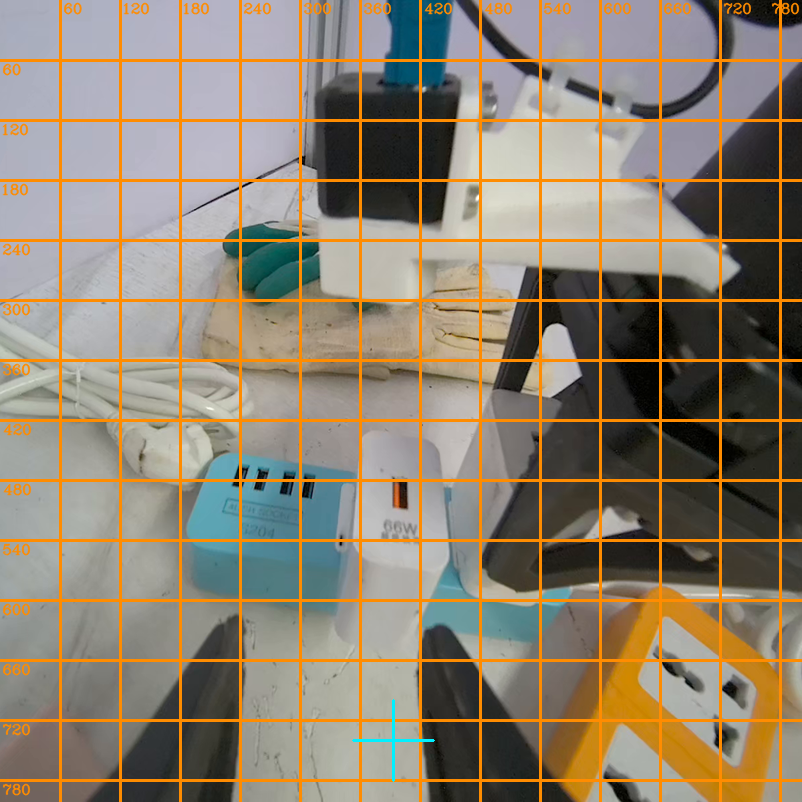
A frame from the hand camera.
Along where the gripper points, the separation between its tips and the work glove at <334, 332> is 0.238 meters.
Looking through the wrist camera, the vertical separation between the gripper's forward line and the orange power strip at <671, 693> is 0.076 meters down.
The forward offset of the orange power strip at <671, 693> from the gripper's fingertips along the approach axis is 0.037 meters.
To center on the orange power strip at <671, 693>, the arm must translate right.
